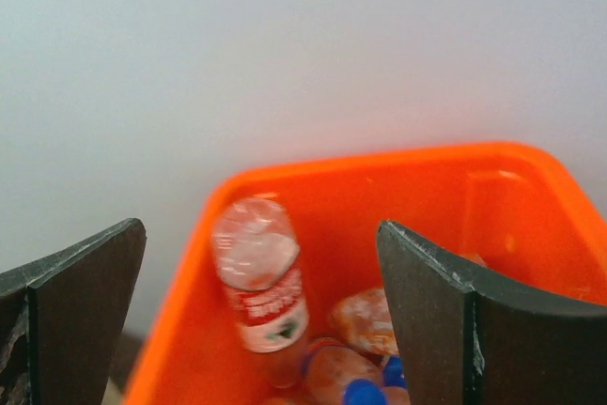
The bottle seen at (256, 249) appears at a camera distance of 33.2 centimeters.
A gripper closing on the bottle seen at (256, 249) needs an opening of about 6.2 centimeters.
The estimate for the length of the bottle seen at (256, 249) is 17.4 centimeters.
The z-distance from the camera to the bin seen at (489, 197) is 36.6 centimeters.
